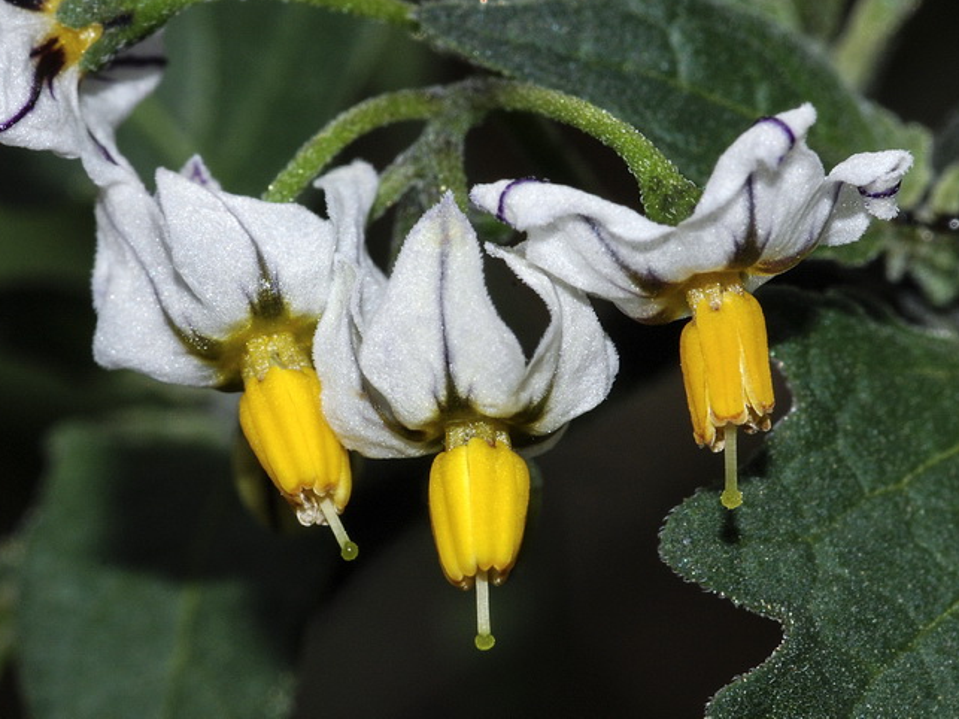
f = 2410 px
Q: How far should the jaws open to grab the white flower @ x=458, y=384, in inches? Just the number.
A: 0.3
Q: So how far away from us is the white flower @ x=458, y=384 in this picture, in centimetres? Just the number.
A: 5.7
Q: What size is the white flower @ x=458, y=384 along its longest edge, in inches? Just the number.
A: 0.4
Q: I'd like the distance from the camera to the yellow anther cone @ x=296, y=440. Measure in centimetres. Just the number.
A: 5.8
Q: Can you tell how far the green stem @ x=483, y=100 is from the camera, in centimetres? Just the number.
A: 6.3
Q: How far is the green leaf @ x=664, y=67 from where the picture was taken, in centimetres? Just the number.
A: 6.3
